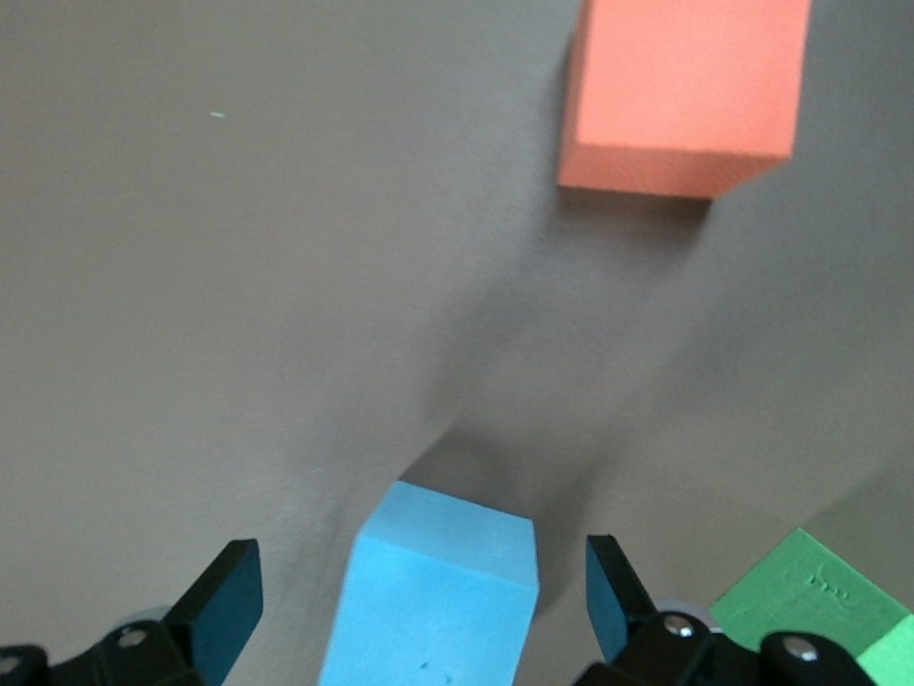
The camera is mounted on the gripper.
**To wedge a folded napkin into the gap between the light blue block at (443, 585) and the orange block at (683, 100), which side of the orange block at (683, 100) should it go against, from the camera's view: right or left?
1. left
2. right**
1. left

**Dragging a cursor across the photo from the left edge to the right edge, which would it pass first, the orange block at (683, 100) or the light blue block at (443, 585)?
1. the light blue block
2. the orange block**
1. the light blue block

